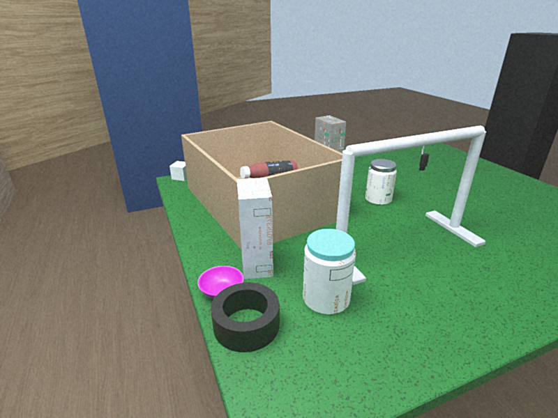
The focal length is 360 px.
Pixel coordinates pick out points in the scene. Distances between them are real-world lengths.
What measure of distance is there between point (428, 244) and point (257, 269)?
41.4cm

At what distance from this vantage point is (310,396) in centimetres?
50.8

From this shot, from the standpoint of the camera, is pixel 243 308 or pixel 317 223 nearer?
pixel 243 308

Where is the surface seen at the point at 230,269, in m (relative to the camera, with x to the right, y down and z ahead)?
(-0.098, 0.122, 0.722)

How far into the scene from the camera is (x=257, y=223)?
673 mm

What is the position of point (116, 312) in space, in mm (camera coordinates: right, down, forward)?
(-741, 471, 1625)

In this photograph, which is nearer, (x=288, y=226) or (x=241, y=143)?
(x=288, y=226)

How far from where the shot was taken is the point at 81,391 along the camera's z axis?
128.6cm

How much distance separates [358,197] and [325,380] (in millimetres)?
623

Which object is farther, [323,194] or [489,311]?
[323,194]

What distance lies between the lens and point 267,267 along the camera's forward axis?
0.725 meters

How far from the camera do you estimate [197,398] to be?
1259 mm

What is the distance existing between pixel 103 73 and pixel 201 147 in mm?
1346

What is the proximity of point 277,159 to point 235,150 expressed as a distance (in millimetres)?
142

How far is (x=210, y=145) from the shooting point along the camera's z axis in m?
1.086

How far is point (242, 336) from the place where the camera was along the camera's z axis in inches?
21.93

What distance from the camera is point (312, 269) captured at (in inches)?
23.93
